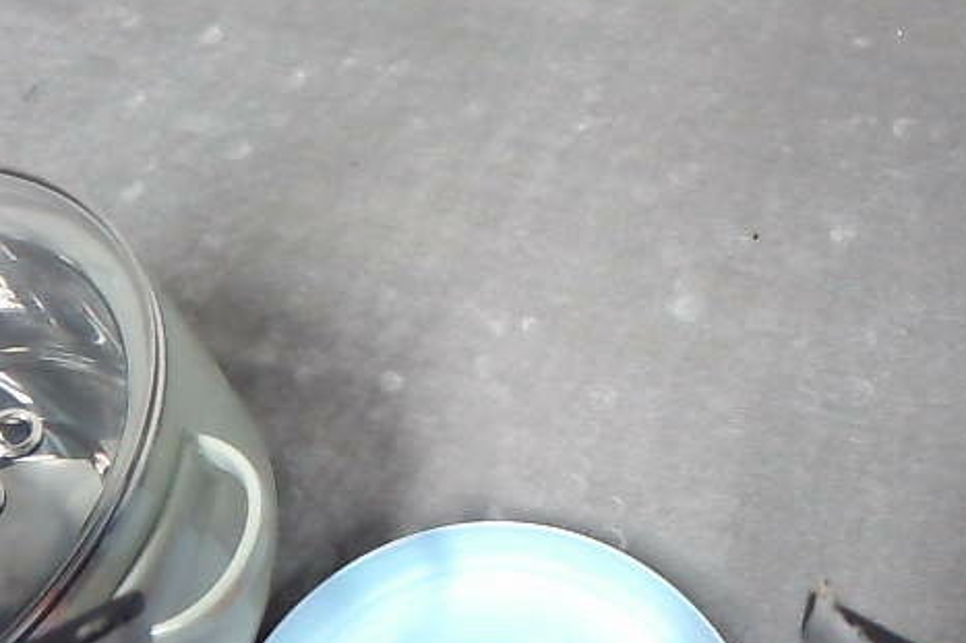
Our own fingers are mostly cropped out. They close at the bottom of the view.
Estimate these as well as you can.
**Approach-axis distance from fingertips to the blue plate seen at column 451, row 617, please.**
8.2 inches.

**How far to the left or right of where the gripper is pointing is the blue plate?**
0.4 inches left.

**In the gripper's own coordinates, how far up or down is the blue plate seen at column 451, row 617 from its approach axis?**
5.1 inches down.

